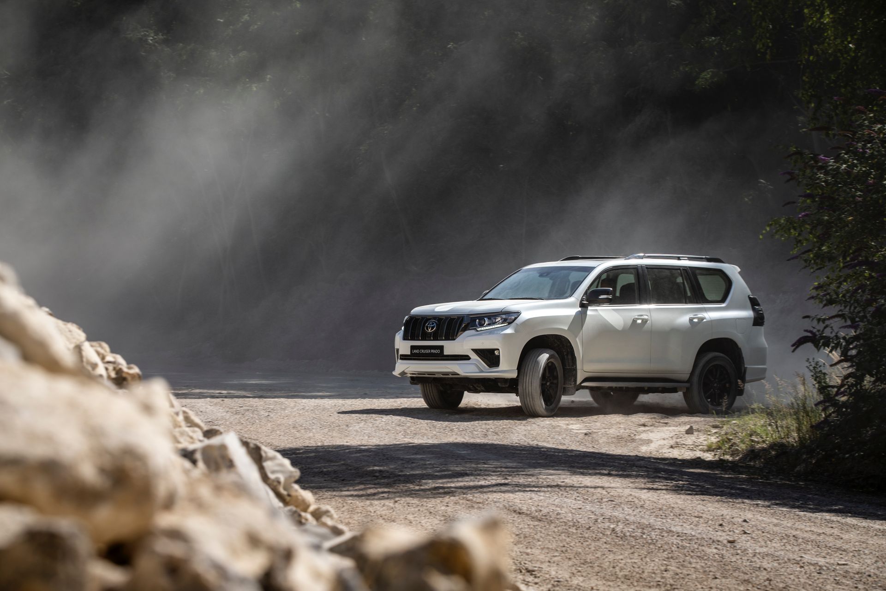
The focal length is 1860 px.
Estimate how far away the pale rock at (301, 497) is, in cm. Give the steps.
Opposite edges: (288, 490), (315, 505)
Real span ≈ 13.4 cm
Span in the image = √((315 - 288)² + (505 - 490)²) = 31 px
Depth = focal length · real span / span in the image = 1860 · 13.4 / 31 = 804.0 cm
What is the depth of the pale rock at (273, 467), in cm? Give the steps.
Opposite edges: (240, 439), (289, 495)
Real span ≈ 31.4 cm
Span in the image = √((289 - 240)² + (495 - 439)²) = 74 px
Depth = focal length · real span / span in the image = 1860 · 31.4 / 74 = 789.2 cm
